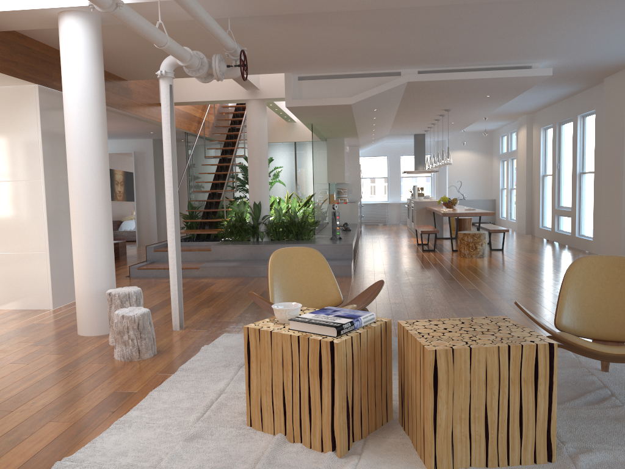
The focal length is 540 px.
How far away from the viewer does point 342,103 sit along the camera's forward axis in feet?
23.4

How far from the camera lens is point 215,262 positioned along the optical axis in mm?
7719

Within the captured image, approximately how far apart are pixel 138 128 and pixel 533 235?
28.5 ft

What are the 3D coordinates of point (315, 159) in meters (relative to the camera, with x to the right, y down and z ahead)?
(0.05, -1.31, 9.48)

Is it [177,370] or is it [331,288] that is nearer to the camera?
[177,370]

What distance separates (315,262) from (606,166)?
6065 mm

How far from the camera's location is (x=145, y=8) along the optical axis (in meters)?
4.27

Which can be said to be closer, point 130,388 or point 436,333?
point 436,333

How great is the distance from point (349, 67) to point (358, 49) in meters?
0.91

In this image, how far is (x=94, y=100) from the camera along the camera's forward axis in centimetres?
439

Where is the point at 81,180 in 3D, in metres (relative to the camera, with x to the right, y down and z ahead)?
(-1.87, -0.44, 4.39)

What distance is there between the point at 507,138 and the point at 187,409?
13.3 m

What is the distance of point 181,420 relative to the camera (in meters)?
2.79

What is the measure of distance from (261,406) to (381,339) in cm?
66

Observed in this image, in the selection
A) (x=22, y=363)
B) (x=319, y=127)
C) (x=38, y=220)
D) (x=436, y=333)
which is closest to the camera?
(x=436, y=333)

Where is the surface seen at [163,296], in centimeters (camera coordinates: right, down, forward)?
(-169, 70, 612)

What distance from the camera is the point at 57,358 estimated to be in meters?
3.91

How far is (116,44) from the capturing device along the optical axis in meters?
5.61

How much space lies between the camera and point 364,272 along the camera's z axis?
7474mm

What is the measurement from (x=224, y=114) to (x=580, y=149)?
7.07 m

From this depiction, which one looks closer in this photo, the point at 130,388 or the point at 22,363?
the point at 130,388

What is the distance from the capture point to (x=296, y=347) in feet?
8.01

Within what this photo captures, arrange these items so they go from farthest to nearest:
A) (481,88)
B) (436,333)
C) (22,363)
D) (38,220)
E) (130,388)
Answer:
(481,88) > (38,220) > (22,363) > (130,388) > (436,333)
